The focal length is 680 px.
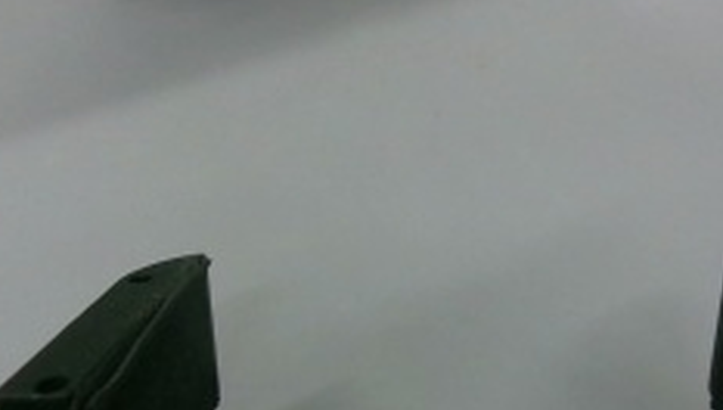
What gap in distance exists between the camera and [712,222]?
0.134m

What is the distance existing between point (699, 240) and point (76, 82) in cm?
15.9

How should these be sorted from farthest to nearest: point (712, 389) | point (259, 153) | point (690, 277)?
1. point (259, 153)
2. point (690, 277)
3. point (712, 389)

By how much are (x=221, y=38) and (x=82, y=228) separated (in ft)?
0.241

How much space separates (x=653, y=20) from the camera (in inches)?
7.37

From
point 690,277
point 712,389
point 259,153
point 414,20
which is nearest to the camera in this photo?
point 712,389

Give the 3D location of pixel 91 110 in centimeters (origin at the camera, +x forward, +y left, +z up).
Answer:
(17.7, 6.8, 2.4)

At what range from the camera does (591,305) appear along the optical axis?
0.401ft

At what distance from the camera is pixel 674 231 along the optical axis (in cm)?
13.3

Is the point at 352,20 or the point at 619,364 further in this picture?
the point at 352,20

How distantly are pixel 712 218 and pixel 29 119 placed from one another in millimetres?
163

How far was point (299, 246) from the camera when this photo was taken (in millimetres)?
139

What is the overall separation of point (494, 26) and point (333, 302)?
0.335 feet

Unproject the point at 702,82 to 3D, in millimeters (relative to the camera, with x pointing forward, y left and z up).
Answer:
(166, -87, 31)

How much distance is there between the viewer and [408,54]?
183mm

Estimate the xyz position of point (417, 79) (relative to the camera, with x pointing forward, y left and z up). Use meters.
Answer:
(0.176, -0.015, 0.032)

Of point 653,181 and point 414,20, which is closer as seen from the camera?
point 653,181

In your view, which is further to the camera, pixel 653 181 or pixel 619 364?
pixel 653 181

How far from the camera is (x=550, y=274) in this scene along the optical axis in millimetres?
128

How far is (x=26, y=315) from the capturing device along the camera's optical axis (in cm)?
13.3

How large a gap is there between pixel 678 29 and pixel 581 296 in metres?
0.100

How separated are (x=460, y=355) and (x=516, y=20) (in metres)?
0.112

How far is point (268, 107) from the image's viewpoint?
0.564 ft
